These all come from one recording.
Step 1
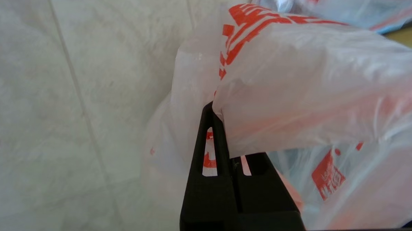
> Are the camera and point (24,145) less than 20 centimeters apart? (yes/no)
no
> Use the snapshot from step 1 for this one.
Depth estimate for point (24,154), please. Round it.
Seen from the camera, point (24,154) lies at a depth of 51 centimeters.
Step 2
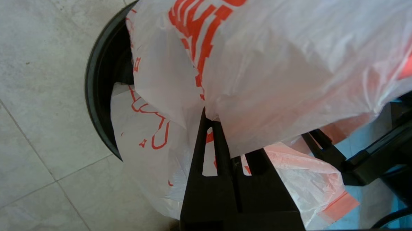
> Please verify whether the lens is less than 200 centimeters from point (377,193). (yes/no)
yes
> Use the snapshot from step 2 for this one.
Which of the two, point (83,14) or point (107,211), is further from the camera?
Of point (83,14) and point (107,211), the one with the larger depth is point (107,211).
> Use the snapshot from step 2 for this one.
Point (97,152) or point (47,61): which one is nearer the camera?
For point (97,152) versus point (47,61), closer to the camera is point (47,61).
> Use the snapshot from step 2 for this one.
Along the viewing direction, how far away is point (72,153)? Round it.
The z-distance from the camera to point (72,153) is 51 centimeters.
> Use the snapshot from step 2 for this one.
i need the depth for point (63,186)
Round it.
Point (63,186) appears at a camera distance of 51 centimeters.
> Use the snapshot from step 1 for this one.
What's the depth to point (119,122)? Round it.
The photo places point (119,122) at a depth of 56 centimeters.
